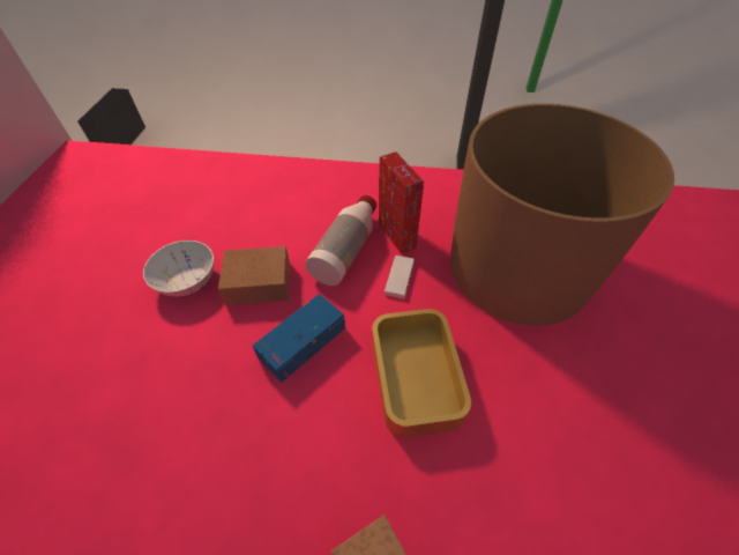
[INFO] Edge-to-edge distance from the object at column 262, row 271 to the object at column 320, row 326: 41 mm
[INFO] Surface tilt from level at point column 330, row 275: 90°
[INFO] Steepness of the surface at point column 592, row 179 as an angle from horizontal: 88°
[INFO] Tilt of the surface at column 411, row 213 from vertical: 0°
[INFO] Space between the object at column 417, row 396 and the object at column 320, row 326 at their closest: 39 mm
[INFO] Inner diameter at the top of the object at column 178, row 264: 89 mm
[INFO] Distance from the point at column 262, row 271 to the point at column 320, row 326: 118 mm
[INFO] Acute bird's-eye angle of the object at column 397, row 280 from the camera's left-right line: 75°
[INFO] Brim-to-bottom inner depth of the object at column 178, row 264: 32 mm
